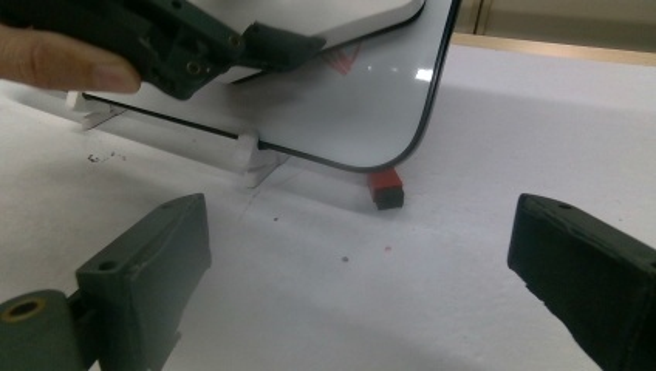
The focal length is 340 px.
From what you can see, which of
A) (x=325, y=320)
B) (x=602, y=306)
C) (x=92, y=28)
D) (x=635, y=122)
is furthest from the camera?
(x=635, y=122)

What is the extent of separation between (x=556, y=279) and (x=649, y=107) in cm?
25.7

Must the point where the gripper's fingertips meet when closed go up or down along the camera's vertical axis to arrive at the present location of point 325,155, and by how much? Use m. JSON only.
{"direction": "up", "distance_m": 0.022}

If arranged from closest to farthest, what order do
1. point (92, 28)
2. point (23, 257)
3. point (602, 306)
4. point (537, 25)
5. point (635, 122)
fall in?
point (602, 306) < point (92, 28) < point (23, 257) < point (635, 122) < point (537, 25)

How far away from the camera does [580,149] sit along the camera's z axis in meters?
0.216

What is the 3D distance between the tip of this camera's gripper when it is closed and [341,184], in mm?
93

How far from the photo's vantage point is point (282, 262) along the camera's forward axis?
16.6cm

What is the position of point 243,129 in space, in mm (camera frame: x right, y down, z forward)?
(-49, -33, 198)

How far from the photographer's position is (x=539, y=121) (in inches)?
9.48

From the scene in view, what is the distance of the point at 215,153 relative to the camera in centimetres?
23.4

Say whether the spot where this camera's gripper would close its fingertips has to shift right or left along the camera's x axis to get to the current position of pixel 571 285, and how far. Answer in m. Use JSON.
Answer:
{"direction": "right", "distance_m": 0.047}

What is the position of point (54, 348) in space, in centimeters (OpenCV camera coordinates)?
(-4.1, 2.5, 5.1)

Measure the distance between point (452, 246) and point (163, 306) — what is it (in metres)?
0.138

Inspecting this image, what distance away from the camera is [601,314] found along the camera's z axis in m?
0.070

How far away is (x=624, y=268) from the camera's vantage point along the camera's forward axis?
2.54 inches

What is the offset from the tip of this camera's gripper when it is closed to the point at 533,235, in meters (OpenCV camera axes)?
(0.044, 0.007, -0.026)

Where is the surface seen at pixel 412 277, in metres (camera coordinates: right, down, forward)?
(0.039, 0.043, 0.156)

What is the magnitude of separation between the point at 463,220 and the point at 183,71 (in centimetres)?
15.1

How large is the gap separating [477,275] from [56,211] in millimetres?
238

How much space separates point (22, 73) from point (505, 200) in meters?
0.224

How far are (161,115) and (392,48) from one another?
15.6 cm

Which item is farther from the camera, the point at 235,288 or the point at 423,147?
the point at 423,147

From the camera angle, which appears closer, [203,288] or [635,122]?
[203,288]

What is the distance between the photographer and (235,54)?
13.2cm

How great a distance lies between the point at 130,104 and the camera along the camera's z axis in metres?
0.235

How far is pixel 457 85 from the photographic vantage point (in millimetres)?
284
